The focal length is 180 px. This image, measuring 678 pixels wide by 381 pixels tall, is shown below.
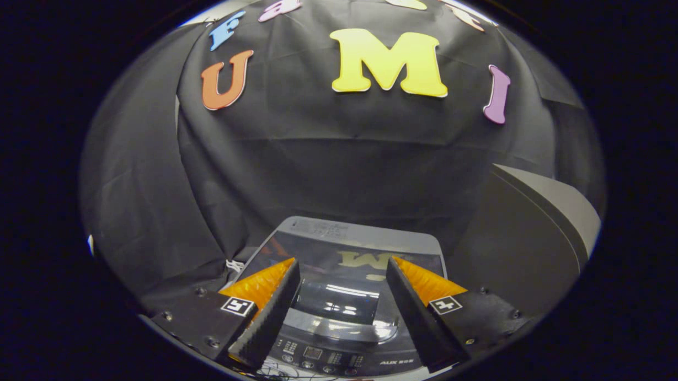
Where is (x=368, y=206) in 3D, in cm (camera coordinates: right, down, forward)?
(11.1, 6.8, 65.5)

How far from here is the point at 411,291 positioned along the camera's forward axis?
0.085 metres

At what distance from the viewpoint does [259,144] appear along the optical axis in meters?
0.607

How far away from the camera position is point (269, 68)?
1.464ft

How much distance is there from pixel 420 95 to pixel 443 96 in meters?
0.076

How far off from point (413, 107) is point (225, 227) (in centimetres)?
109.0

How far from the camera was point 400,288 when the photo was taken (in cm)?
10.1

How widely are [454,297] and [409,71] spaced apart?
583 millimetres

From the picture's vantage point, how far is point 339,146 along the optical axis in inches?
21.99

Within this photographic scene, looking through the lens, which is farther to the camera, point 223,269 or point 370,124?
point 223,269

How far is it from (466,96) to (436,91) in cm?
11.9

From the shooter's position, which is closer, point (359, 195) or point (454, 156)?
point (454, 156)

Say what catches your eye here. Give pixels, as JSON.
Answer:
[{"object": "top-loading washing machine", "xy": [323, 234]}, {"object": "control panel", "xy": [339, 358]}, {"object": "white cord", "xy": [234, 265]}]

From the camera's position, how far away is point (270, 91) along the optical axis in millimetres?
495

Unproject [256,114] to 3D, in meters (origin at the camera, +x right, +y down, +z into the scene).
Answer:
(-0.305, -0.322, 0.547)

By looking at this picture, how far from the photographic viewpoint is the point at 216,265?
77.7cm

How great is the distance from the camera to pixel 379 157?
1.812 ft

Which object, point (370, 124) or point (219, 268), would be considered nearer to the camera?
point (370, 124)
